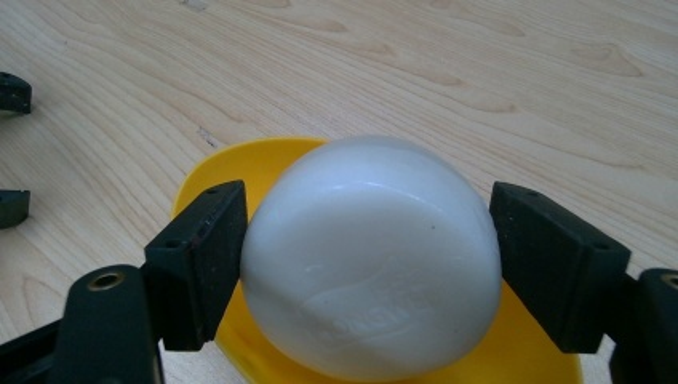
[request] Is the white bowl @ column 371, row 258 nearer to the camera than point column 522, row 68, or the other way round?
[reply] The white bowl @ column 371, row 258
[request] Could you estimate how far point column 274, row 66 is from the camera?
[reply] 21.8 cm
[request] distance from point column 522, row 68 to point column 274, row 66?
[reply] 14.9 cm
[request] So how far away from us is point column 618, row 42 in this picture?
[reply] 20.7 cm
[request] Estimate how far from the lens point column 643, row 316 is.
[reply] 5.7 cm
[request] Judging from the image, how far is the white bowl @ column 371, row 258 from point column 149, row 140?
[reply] 17.4 cm
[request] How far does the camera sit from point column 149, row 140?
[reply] 19.7 cm
